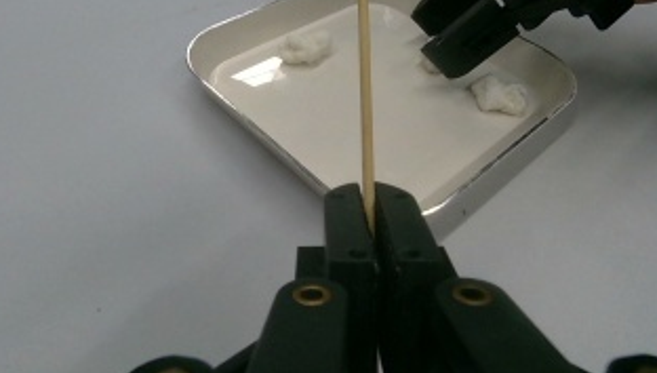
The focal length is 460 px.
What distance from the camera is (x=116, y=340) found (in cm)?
14.6

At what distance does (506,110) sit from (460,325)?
0.608 ft

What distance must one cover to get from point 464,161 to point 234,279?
11.3 cm

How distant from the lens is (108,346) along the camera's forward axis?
0.145 meters

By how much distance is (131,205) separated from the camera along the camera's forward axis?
0.596ft

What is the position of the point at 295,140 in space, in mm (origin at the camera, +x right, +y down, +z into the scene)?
(-15, -21, 209)

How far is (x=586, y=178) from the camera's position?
0.207 metres

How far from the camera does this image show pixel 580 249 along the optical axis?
18.1 centimetres

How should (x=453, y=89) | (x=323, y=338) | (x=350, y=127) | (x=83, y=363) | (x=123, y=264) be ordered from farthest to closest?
1. (x=453, y=89)
2. (x=350, y=127)
3. (x=123, y=264)
4. (x=83, y=363)
5. (x=323, y=338)

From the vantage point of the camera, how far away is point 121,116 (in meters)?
0.214

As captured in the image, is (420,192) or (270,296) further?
(420,192)

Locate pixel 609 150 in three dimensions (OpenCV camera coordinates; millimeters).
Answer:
(134, -17, 220)

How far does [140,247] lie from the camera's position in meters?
0.170

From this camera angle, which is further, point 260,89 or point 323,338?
point 260,89

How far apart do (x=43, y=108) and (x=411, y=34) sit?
200 millimetres

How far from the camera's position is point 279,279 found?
164 mm

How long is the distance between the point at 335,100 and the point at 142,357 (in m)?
0.144

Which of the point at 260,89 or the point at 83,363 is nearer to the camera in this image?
the point at 83,363

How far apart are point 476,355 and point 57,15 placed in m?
0.301

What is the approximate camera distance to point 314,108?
0.223 meters

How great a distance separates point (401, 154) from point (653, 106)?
146mm

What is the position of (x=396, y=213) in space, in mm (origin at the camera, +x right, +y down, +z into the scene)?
(14, 5, 91)

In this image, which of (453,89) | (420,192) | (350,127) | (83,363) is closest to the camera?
(83,363)
